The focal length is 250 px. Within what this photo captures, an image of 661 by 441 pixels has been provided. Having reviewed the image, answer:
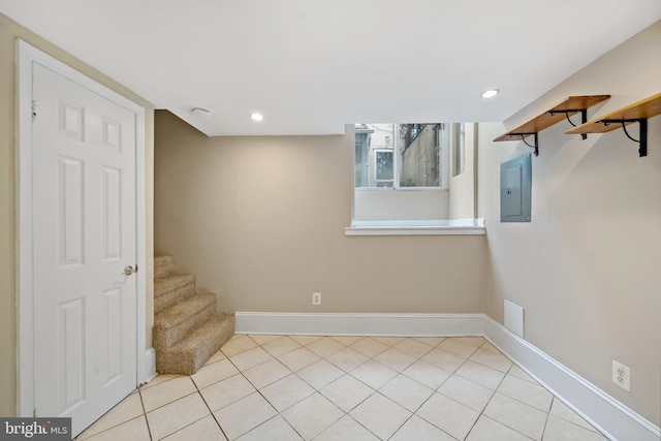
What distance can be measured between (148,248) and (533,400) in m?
2.96

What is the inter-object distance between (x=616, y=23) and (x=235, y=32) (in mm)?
1787

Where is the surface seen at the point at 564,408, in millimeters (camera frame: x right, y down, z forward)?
(1494, 1201, 1586)

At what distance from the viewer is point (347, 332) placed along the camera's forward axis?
264cm

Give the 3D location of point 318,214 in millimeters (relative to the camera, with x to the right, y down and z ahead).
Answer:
(-129, -67, 2691)

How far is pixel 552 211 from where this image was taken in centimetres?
177

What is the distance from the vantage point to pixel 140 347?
183cm

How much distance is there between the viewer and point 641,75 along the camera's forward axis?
123cm

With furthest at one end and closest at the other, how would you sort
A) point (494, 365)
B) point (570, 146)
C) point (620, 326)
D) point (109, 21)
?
point (494, 365), point (570, 146), point (620, 326), point (109, 21)

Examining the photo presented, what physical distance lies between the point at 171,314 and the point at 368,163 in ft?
9.45

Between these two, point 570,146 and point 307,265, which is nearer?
point 570,146

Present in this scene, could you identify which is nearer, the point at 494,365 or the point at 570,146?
the point at 570,146

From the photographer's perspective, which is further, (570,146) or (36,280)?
(570,146)

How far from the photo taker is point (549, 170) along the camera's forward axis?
5.82 feet

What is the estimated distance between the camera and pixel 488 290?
2.56m

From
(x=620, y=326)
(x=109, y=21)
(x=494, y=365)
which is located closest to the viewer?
(x=109, y=21)

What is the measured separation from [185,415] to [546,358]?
2.48 meters

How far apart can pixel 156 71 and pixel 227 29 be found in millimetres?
677

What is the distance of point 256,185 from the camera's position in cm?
269

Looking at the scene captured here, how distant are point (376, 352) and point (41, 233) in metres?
2.43

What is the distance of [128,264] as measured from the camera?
174 cm

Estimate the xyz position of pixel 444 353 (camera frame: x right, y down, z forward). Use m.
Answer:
(1.04, 1.21, 2.26)

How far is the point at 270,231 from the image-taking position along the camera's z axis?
8.89ft
